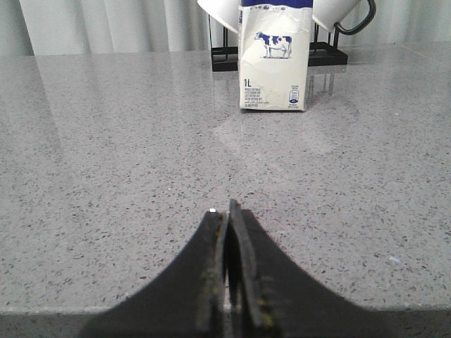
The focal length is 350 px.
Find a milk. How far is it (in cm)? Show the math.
Pixel: (273, 26)
Edges: (239, 55), (308, 55)
Size in pixels = 308 - 239 = 69 px
True size ≈ 7.1 cm
Depth = focal length × true size / size in pixels = 350 × 7.1 / 69 = 36.0 cm
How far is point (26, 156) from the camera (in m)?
0.322
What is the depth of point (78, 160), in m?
0.312
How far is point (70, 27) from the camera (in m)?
0.716
